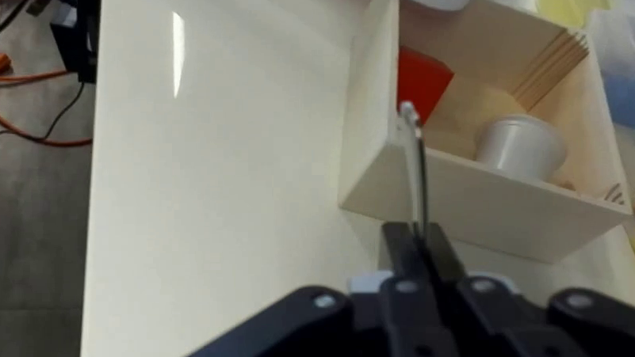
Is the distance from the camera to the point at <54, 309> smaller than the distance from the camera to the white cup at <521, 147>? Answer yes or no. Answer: No
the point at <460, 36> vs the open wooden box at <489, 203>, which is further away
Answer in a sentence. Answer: In this photo, of the point at <460, 36> and the open wooden box at <489, 203>, the more distant one is the point at <460, 36>.
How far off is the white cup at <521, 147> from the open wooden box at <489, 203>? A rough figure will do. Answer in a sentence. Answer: The distance from the open wooden box at <489, 203> to the white cup at <521, 147> is 42 mm.
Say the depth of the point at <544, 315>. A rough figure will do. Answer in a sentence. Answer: From the lens, the point at <544, 315> is about 124 mm away.
